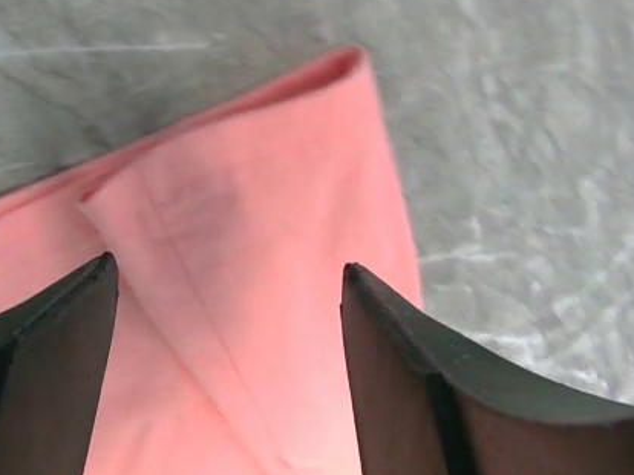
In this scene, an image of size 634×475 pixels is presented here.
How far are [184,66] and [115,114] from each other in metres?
0.028

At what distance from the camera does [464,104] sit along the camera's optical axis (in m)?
0.256

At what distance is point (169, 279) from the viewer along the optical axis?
0.729 ft

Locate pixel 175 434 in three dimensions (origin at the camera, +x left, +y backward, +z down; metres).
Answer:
(0.061, -0.259, 0.085)

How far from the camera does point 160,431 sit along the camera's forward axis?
0.834ft

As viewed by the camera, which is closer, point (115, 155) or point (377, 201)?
point (115, 155)

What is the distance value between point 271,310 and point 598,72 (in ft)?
0.605

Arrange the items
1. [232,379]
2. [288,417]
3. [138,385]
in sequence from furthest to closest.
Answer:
[288,417] > [232,379] > [138,385]

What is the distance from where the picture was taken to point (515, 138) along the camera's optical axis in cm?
27.8

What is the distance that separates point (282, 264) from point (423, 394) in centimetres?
16.5

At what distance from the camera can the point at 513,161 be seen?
0.929 feet

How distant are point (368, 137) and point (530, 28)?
0.086 meters

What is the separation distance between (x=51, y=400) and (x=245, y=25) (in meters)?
0.141

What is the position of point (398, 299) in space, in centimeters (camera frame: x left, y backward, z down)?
(-1.6, -12.1, 1.2)

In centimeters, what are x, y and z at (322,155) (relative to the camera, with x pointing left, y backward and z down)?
(-0.2, -22.8, -3.1)

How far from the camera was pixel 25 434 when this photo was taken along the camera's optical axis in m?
0.089

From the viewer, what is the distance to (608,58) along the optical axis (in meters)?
0.284

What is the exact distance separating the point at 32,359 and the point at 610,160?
0.985ft

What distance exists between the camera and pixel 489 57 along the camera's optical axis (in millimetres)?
251

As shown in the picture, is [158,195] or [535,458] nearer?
[535,458]

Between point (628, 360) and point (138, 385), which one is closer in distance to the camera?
point (138, 385)

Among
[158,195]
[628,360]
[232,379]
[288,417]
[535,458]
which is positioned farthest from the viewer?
[628,360]

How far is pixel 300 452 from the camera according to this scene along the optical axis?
30.0cm
